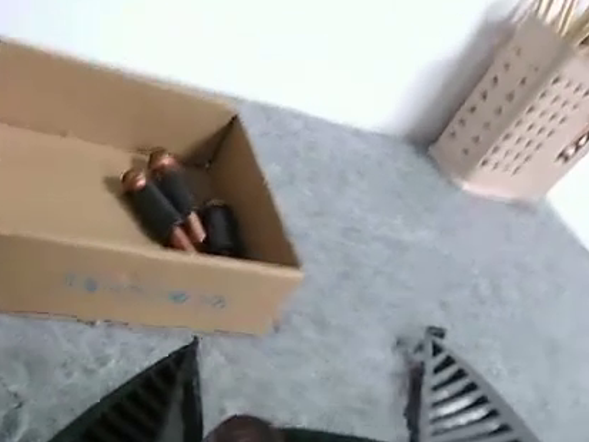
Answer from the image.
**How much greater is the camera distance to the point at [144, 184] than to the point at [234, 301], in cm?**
about 5.0 centimetres

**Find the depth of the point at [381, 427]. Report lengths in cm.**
about 35.5 centimetres

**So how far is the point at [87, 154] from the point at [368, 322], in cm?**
about 21.0 centimetres

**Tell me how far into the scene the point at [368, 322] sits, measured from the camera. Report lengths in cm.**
about 42.3 centimetres

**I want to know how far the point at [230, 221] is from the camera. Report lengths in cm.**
about 39.2 centimetres

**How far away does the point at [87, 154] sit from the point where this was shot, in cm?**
about 39.8 centimetres

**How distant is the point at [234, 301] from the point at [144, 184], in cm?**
about 9.8 centimetres

